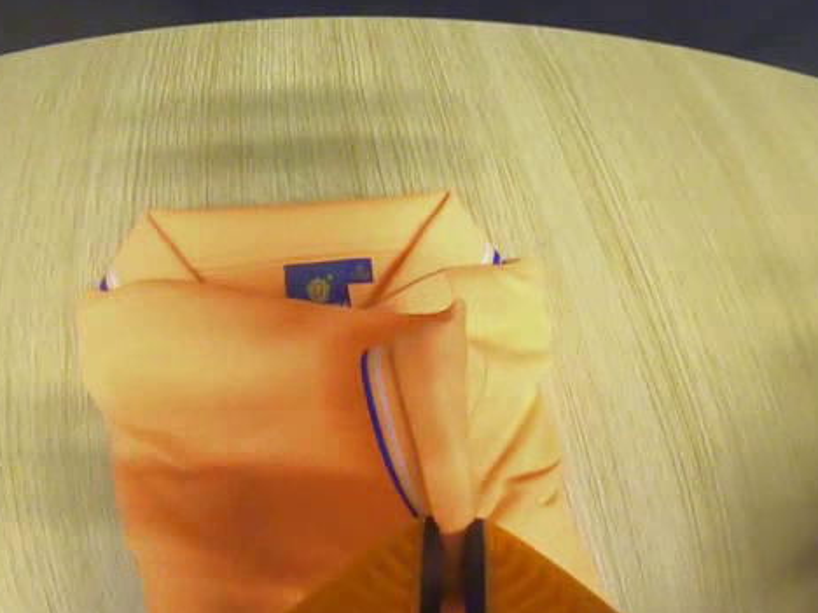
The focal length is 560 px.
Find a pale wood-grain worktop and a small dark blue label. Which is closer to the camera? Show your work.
Pale wood-grain worktop: at (731, 355), depth: about 29.2 cm
Small dark blue label: at (327, 280), depth: about 25.5 cm
Depths: 25.5 < 29.2
Closer: small dark blue label
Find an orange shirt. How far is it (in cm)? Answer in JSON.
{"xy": [277, 425], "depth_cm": 21.1}
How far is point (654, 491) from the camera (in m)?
0.255
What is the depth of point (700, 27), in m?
0.355
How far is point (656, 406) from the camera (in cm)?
27.3
